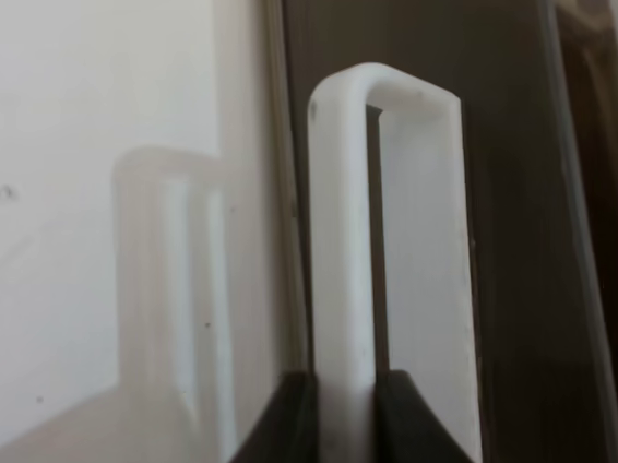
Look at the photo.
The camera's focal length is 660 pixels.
**Question:** Work out how far the surface at (403, 426) is from the camera's viewpoint. (Unit: cm) Round it. Digits only.
**Answer:** 9

**Question:** Is the separation between the surface at (321, 448) and the camera under 6.4 cm?
**Answer:** No

**Question:** How much is the distance from the surface at (287, 394) to the surface at (403, 449) (cm)? Round it. Digits only.
**Answer:** 2

**Question:** How far off is the surface at (287, 394) from whoever took this picture (cm)? Round it. Digits only.
**Answer:** 10

**Question:** Tell me the distance between the camera and the surface at (403, 449). (Unit: cm) Round it. Digits only.
**Answer:** 9

